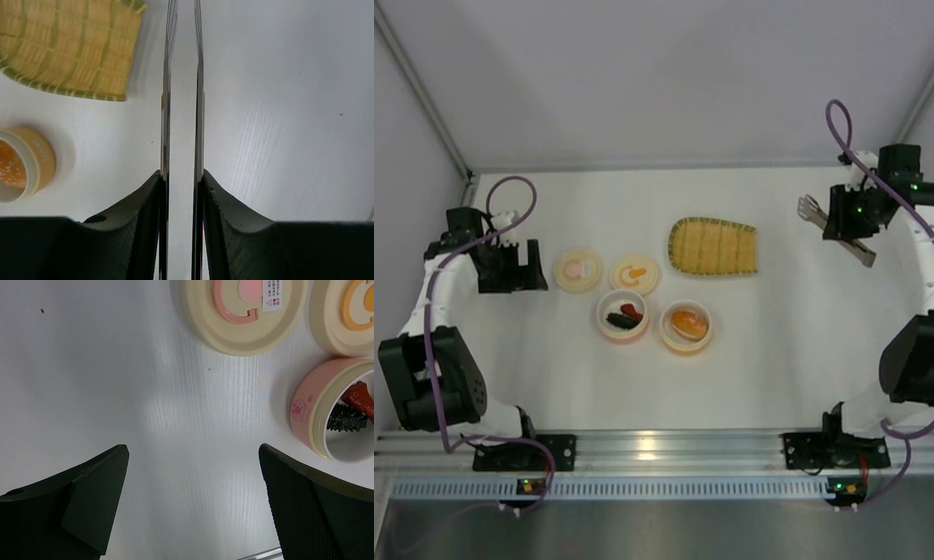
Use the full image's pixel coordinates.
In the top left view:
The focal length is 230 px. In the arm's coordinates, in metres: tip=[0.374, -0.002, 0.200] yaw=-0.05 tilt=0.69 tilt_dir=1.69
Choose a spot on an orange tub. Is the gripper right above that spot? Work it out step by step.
Orange tub: pixel (23, 162)
Spot straight below the gripper: (200, 131)
Offset right in the image ≈ -0.248 m
Offset up in the image ≈ -0.045 m
Image right, in the arm's axes = (cos(yaw), sin(yaw)) = (cos(-0.05), sin(-0.05)) = (0.999, -0.050)
Image up, in the arm's axes = (-sin(yaw), cos(yaw)) = (0.050, 0.999)
Move = offset right × image right + offset up × image up = -0.248 × (0.999, -0.050) + (-0.045) × (0.050, 0.999) = (-0.250, -0.033) m
Goal = tip + move = (0.374, -0.002) + (-0.250, -0.033) = (0.124, -0.035) m
Length of the move = √((-0.250)² + (-0.033)²) = 0.252 m
Lined up (within 0.02 m)? 0.252 ≥ 0.02, so no
